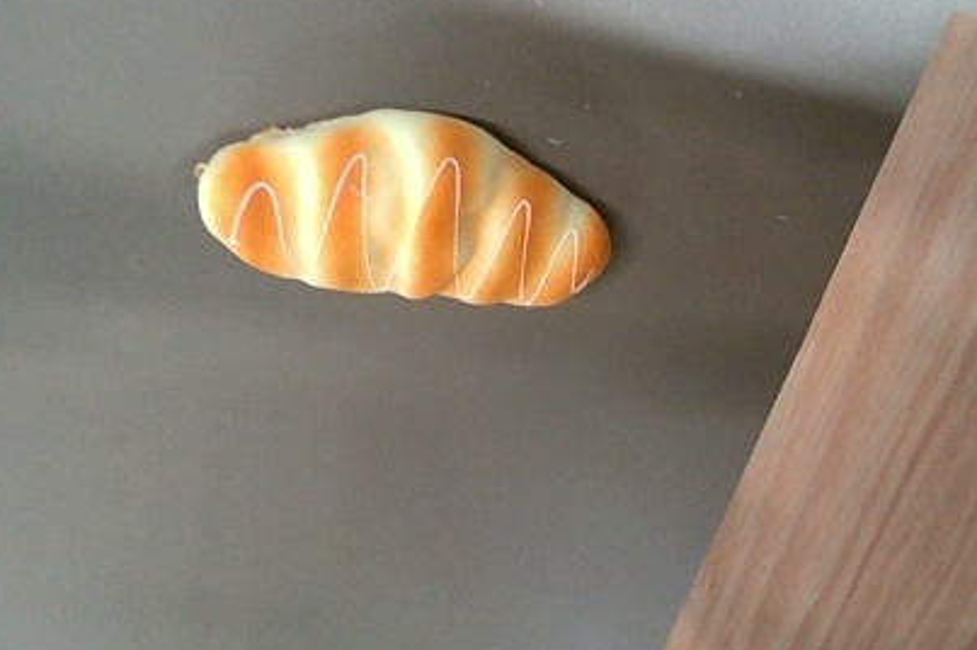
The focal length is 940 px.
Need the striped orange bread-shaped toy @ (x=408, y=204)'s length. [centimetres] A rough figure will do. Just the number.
13
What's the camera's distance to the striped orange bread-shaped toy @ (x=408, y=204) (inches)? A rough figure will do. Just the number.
12
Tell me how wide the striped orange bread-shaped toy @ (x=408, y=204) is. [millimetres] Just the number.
59
